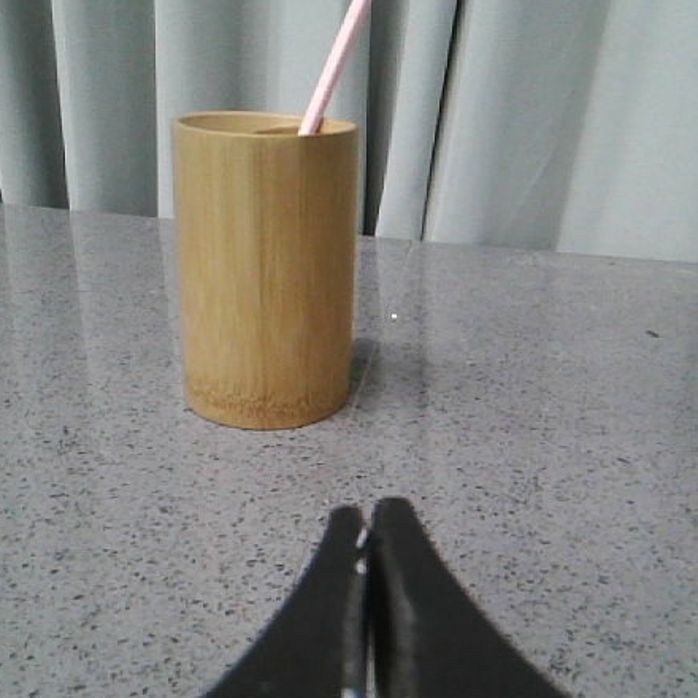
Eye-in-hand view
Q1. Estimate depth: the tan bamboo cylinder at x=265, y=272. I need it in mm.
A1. Approximately 318 mm.

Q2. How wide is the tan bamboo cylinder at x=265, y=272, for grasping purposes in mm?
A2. Approximately 74 mm.

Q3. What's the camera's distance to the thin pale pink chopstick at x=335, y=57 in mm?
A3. Approximately 359 mm.

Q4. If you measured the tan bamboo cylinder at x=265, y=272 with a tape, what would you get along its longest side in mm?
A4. Approximately 148 mm.

